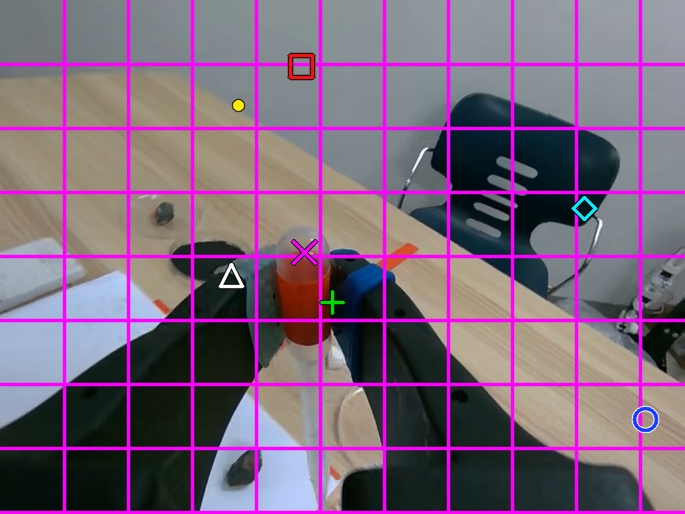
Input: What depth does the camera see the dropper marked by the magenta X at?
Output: It's roughly 8.9 cm from the lens.
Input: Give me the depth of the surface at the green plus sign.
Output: 10.7 cm.
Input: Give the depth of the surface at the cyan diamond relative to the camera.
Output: 107.8 cm, roughly.
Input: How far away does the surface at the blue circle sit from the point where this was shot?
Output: The depth is 45.5 cm.
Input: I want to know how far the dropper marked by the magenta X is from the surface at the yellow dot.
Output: Best guess: 124.0 cm.
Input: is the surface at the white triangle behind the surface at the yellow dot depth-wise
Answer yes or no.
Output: no
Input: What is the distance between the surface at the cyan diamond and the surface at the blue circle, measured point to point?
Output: About 74.9 cm.
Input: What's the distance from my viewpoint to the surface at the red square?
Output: The camera is 113.5 cm from the surface at the red square.
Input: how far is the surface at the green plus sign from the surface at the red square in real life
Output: Best guess: 116.1 cm.
